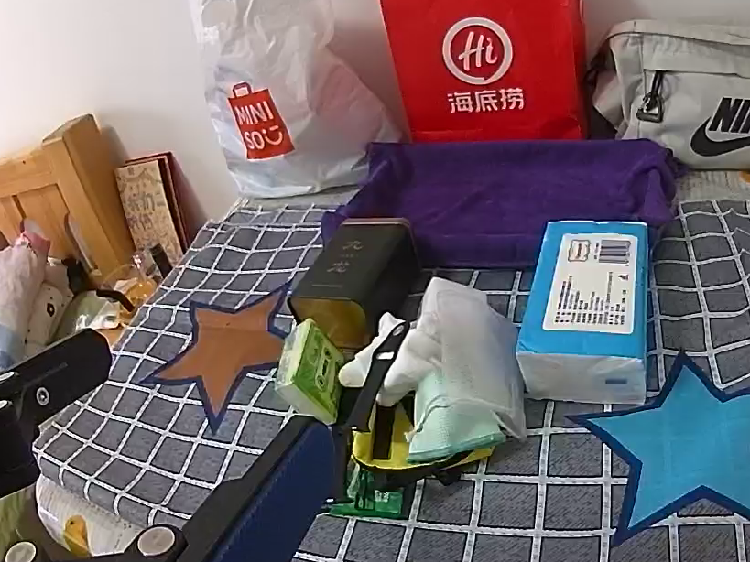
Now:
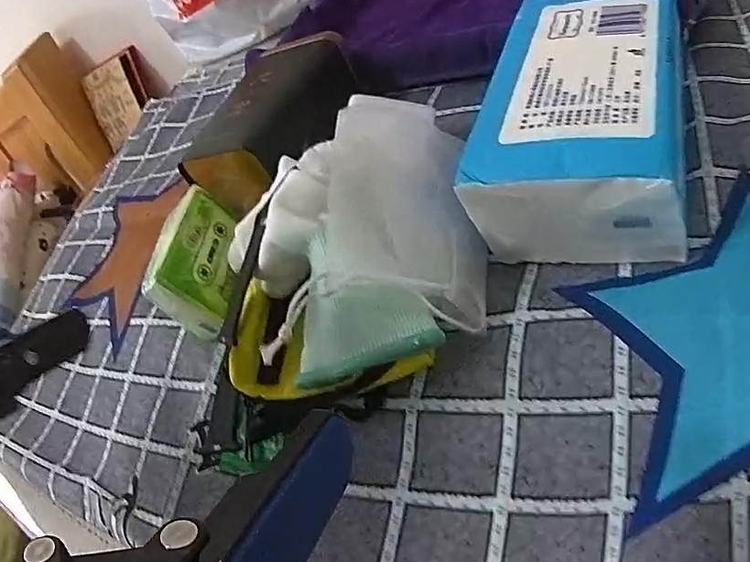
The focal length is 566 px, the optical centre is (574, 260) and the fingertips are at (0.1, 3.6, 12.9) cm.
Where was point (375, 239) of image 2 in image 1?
[466, 378]
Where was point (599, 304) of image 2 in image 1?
[594, 426]
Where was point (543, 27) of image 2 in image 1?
[564, 250]
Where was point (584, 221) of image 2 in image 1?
[588, 378]
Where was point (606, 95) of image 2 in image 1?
[605, 305]
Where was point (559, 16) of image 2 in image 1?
[575, 244]
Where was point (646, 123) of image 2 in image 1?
[629, 325]
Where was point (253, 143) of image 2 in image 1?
[359, 297]
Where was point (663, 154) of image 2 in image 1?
[638, 344]
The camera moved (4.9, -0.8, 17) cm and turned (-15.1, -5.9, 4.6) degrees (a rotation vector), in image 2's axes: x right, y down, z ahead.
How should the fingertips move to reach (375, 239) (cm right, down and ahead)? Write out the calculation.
In image 1: (466, 378)
Lens distortion: small
Without the rotation = (466, 378) rotated by (15.1, 5.9, -4.6) degrees = (531, 232)
Shift in x = 531 − 375 = 156 px
Pixels from centre = 531 − 574 = -43 px
Depth = (focal length × move right − pixels from centre × move ahead) ÷ shift = (566 × 4.9 − (-43) × 17) ÷ 156 = (2773.4 − (-731)) ÷ 156 = 3504.4 ÷ 156 = 22.5 cm
Right of the camera ≈ -8.2 cm
Down from the camera ≈ -0.9 cm
Offset = (right, down, depth) − fingertips = (-8.2, -0.9, 22.5) − (0.1, 3.6, 12.9) = (-8.3, -4.5, 9.6) cm
Between the fingers? no
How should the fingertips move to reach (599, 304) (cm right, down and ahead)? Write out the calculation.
In image 1: (594, 426)
Lens distortion: small
Without the rotation = (594, 426) rotated by (15.1, 5.9, -4.6) degrees = (658, 269)
Shift in x = 658 − 599 = 59 px
Pixels from centre = 658 − 574 = 84 px
Depth = (focal length × move right − pixels from centre × move ahead) ÷ shift = (566 × 4.9 − 84 × 17) ÷ 59 = (2773.4 − 1428) ÷ 59 = 1345.4 ÷ 59 = 22.8 cm
Right of the camera = (x − centre x) × depth ÷ focal length = (599 − 574) × 22.8 ÷ 566 = 1.0 cm
Down from the camera = (y − centre y) × depth ÷ focal length = (304 − 260) × 22.8 ÷ 566 = 1.8 cm
Offset = (right, down, depth) − fingertips = (1.0, 1.8, 22.8) − (0.1, 3.6, 12.9) = (0.9, -1.8, 9.9) cm
Between the fingers? no
